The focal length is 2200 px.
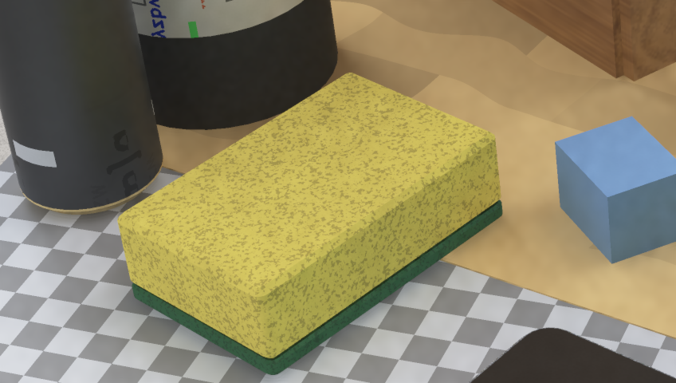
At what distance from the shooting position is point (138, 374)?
70.8 cm

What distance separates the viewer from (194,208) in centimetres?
71.9

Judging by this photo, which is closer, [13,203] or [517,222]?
[517,222]

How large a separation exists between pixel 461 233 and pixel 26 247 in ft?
0.508

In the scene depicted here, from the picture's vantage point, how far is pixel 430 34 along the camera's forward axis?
85.9 cm

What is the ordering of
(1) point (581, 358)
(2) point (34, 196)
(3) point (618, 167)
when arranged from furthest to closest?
(2) point (34, 196)
(3) point (618, 167)
(1) point (581, 358)

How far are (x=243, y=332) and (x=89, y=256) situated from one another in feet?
0.304

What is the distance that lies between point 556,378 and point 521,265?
0.070 m

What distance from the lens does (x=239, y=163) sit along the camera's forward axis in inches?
29.05

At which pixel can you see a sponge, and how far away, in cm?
[311,220], 70.6 cm

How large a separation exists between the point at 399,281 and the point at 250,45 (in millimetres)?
127

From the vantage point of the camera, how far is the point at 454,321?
71.0cm

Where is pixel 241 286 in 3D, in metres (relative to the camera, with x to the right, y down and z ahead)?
(-0.030, 0.030, 0.683)

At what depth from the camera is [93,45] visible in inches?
29.41

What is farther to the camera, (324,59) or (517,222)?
(324,59)

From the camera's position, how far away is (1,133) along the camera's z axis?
7.422 feet

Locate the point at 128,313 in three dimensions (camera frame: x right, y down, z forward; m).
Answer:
(-0.070, 0.041, 0.735)

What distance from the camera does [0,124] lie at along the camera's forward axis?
2278 mm
